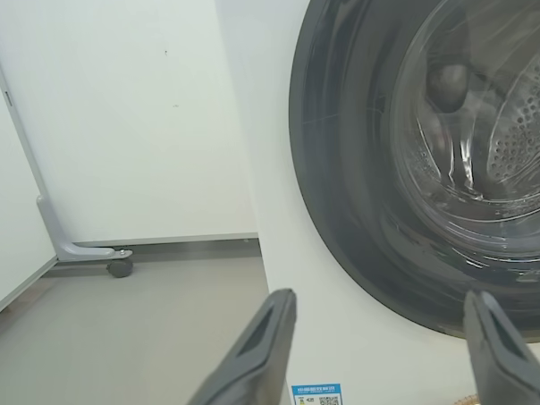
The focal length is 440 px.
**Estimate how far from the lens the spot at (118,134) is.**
1214 mm

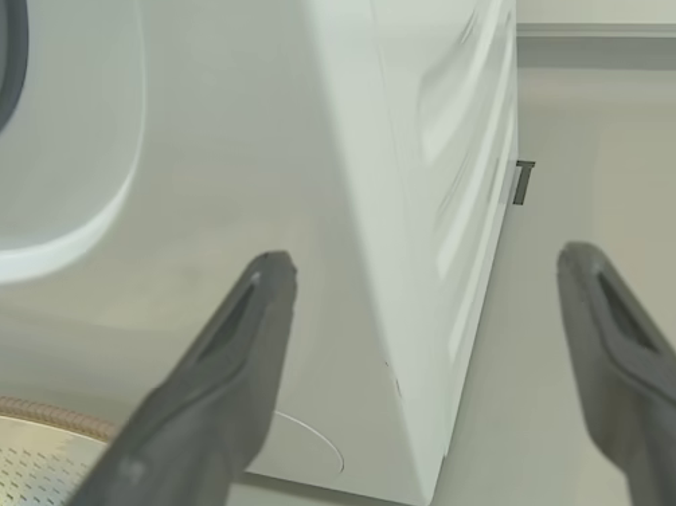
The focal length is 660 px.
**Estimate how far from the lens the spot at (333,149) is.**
263 mm

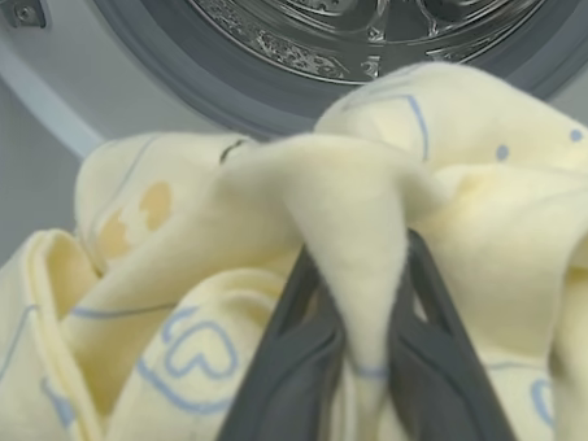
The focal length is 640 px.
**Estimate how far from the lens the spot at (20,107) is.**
424 mm

